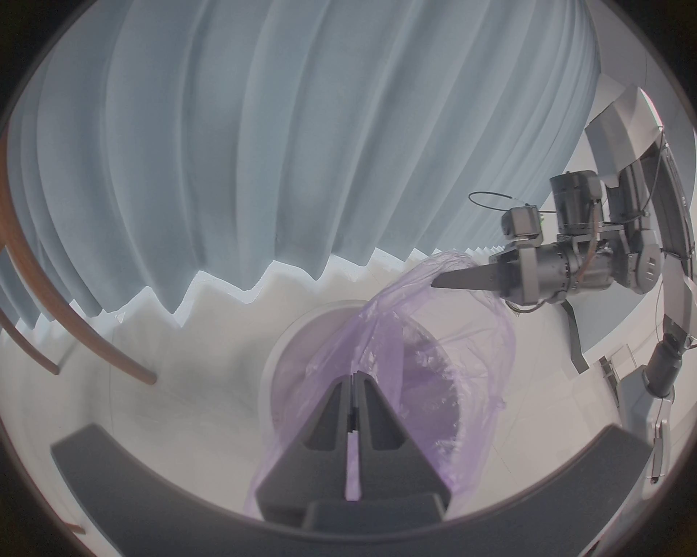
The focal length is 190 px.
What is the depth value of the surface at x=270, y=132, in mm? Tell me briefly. From the lens, the surface at x=270, y=132 is about 258 millimetres away.
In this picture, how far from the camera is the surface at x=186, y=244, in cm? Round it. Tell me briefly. Along the camera's viewing axis, the surface at x=186, y=244 is 34 centimetres out.
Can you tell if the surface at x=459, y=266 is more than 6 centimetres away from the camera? Yes.
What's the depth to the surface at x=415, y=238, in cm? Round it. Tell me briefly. The range from the camera to the surface at x=415, y=238 is 65 centimetres.
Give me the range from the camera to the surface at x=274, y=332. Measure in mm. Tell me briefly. The range from the camera to the surface at x=274, y=332 is 420 millimetres.
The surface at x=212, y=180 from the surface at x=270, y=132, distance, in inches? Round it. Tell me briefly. The surface at x=270, y=132 lies at a distance from the surface at x=212, y=180 of about 5 inches.
